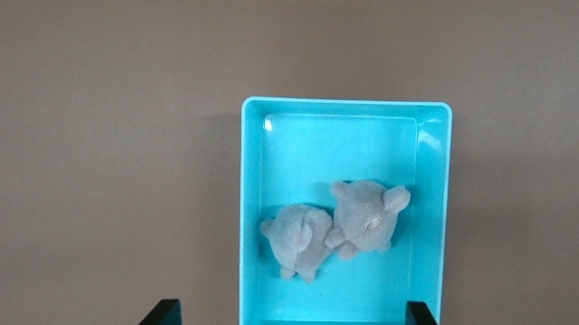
(1) How far is it, along the gripper's heading, from the fingertips to the blue container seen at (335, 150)? Answer in a sentence.
Solution: Along where the gripper points, the separation between its tips and the blue container is 38.6 centimeters.
(2) pointing line of jaws within 5 centimeters of the blue container
Solution: no
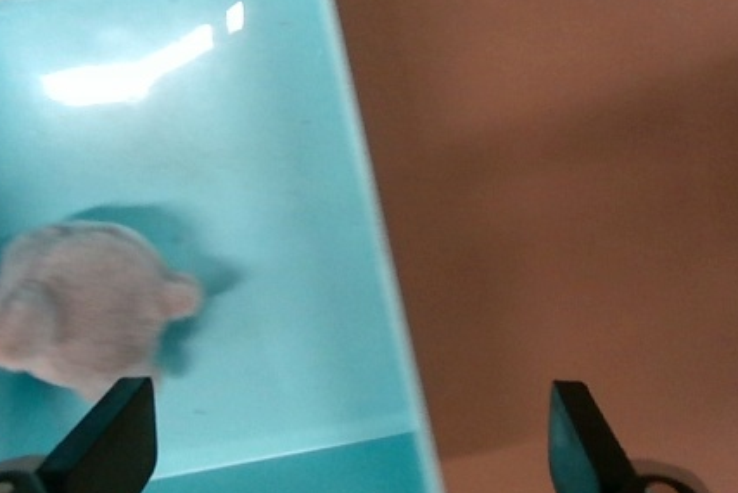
(3) How far is it, along the gripper's heading, from the fingertips to the blue container seen at (356, 244)? Answer in a sentence.
Solution: Along where the gripper points, the separation between its tips and the blue container seen at (356, 244) is 21.8 centimeters.
